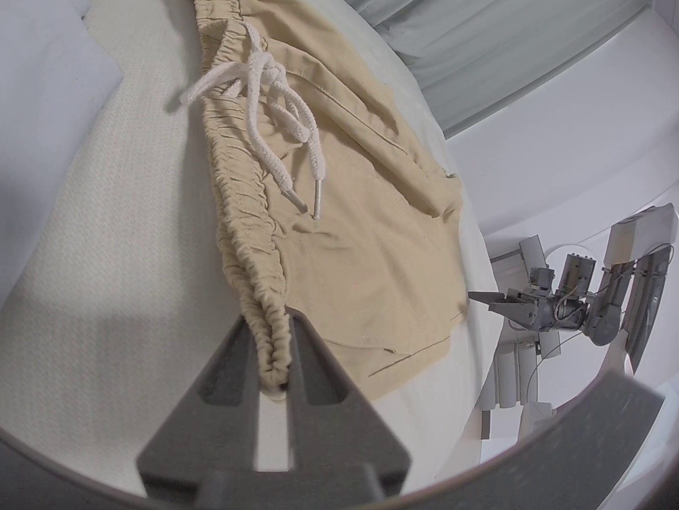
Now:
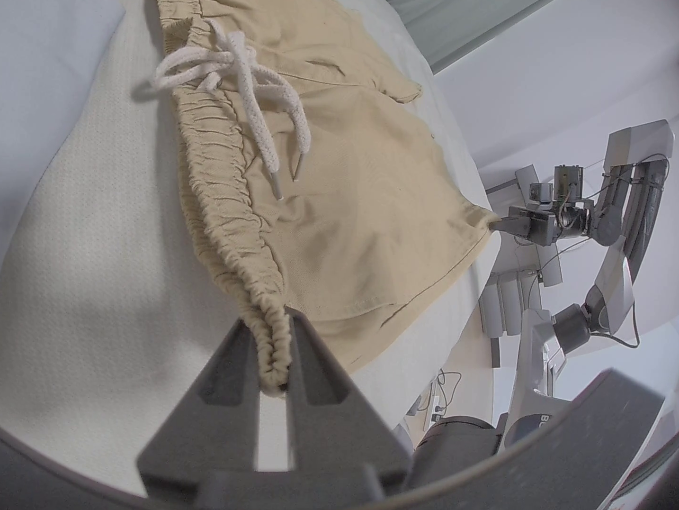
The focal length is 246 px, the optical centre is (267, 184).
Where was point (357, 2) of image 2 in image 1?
[383, 69]
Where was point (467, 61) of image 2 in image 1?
[479, 129]
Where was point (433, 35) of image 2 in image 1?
[448, 101]
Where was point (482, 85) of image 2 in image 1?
[492, 153]
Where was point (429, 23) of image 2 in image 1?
[445, 90]
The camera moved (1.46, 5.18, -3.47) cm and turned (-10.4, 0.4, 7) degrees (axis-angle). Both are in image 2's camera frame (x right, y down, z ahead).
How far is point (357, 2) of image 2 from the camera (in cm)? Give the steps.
Same point in image 1: (383, 69)
Lens distortion: too large to triangulate
Depth by eye ≈ 55.4 cm
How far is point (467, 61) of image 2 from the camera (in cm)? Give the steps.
Same point in image 1: (479, 129)
Lens distortion: too large to triangulate
Depth by eye ≈ 151.2 cm
